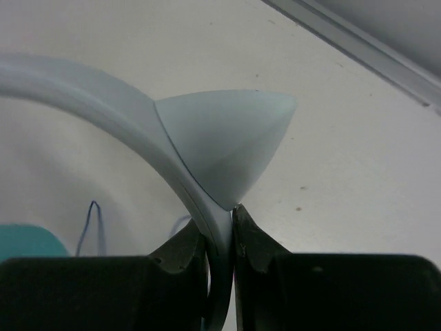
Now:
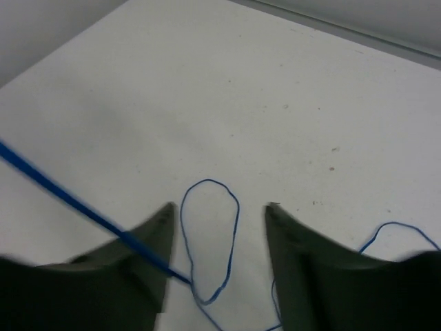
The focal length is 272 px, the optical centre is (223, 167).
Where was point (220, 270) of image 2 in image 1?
hidden
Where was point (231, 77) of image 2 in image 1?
[202, 87]
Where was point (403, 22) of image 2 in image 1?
[390, 25]
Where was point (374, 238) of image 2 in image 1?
hidden
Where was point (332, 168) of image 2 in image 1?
[299, 208]
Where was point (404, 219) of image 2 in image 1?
hidden
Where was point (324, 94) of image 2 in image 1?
[299, 120]
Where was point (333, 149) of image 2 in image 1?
[301, 188]
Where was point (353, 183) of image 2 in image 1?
[315, 224]
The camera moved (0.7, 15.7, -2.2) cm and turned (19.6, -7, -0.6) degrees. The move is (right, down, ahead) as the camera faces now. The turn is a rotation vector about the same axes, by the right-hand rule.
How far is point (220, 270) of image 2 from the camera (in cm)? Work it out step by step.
In image 1: hidden, so can't triangulate
Estimated depth ≈ 26.9 cm
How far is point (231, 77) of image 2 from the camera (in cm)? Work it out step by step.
In image 1: (202, 87)
Lens distortion: small
Corrected for the turn = (202, 87) rotated by (-19.6, 7, 0.6) degrees = (236, 182)
Shift in y = 182 − 77 = 105 px
Pixels from centre = 182 − 167 = 15 px
Depth = (focal length × move down − pixels from centre × move ahead) / shift = (272 × 15.7 − 15 × (-2.2)) / 105 = (4270.4 − (-33)) / 105 = 4303.4 / 105 = 41.0 cm
